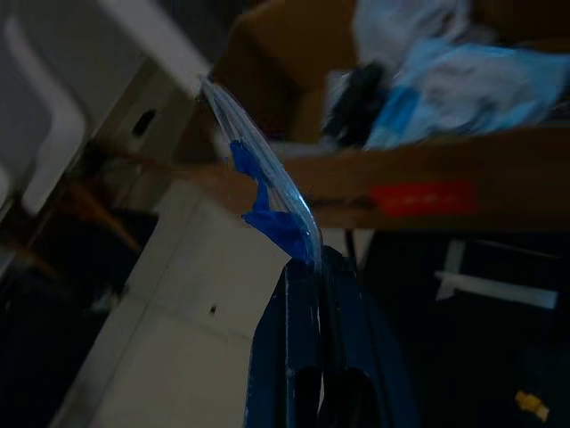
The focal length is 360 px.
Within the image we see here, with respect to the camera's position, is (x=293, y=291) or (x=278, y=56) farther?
(x=278, y=56)

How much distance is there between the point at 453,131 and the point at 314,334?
0.366m

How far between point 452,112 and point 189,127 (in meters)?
0.303

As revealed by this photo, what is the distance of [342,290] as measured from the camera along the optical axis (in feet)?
0.263

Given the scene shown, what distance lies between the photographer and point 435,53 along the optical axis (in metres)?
0.419

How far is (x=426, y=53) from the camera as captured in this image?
42.7 cm

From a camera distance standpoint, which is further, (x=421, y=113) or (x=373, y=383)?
(x=421, y=113)

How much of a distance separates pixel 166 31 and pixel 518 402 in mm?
1051

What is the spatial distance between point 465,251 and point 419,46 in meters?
0.540

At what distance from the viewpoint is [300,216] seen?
0.106m

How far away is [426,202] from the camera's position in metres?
0.367

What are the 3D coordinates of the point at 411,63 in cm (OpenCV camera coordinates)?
(15.1, -17.6, 43.4)

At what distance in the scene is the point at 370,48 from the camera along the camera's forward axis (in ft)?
1.590

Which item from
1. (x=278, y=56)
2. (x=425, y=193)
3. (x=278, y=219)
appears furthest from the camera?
(x=278, y=56)

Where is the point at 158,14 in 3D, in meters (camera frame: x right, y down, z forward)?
(-0.291, -0.441, 0.810)

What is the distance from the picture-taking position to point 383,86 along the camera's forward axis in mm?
468

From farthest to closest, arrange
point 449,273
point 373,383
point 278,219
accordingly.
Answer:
point 449,273, point 278,219, point 373,383

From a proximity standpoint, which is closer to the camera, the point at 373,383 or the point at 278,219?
the point at 373,383

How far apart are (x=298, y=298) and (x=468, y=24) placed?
495mm

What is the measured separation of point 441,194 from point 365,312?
304 millimetres

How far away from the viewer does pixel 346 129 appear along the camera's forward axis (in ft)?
1.508

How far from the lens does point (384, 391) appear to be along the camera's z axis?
6.4 centimetres

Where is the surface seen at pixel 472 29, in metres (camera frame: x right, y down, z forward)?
(0.233, -0.225, 0.449)
